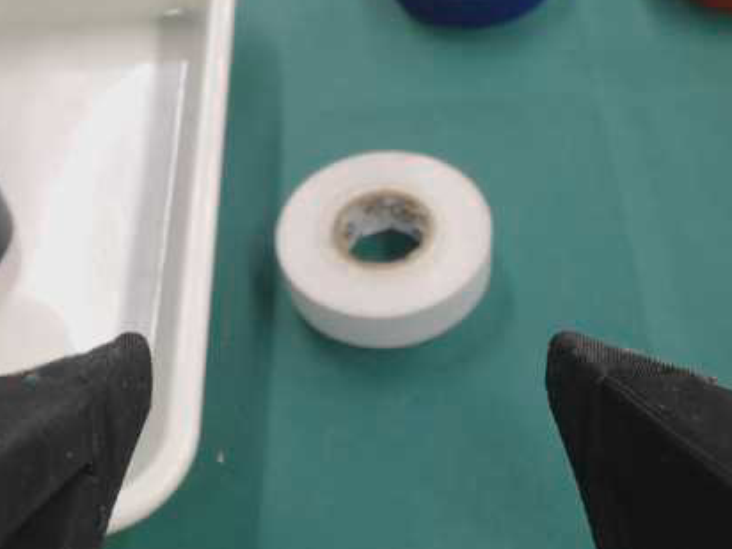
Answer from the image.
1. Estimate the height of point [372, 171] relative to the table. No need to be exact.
2 centimeters
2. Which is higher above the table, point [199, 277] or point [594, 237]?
point [199, 277]
